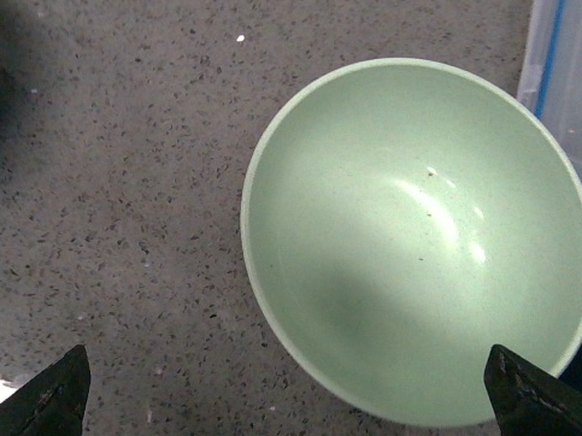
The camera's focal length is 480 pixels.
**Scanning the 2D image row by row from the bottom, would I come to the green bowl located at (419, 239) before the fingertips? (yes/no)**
No.

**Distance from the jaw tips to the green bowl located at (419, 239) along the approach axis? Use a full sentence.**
The along-axis distance from the fingertips to the green bowl located at (419, 239) works out to 11.5 centimeters.

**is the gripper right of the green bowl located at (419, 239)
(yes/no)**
No

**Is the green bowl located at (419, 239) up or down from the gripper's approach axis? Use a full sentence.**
In gripper coordinates, pointing straight at the green bowl located at (419, 239) requires the gripper to move down.

